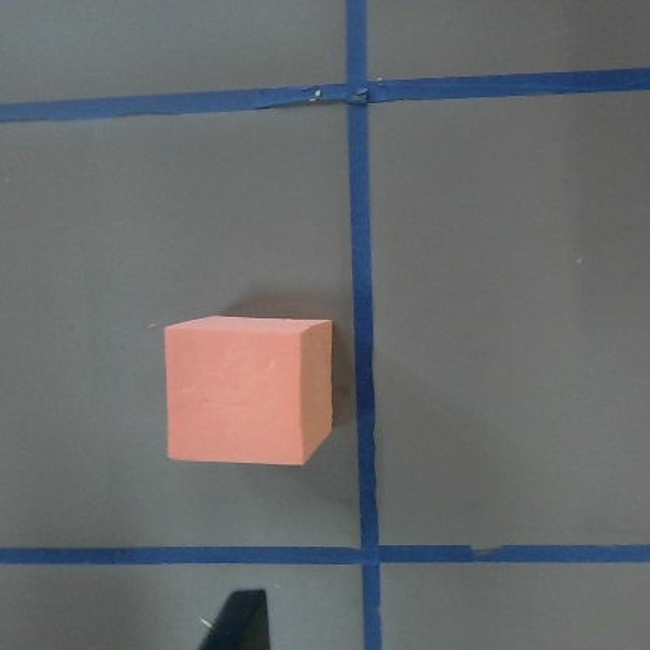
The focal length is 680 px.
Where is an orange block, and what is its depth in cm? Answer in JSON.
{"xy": [246, 379], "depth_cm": 29.2}
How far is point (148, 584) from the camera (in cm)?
37.7
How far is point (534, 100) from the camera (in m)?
0.323
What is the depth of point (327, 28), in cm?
32.4
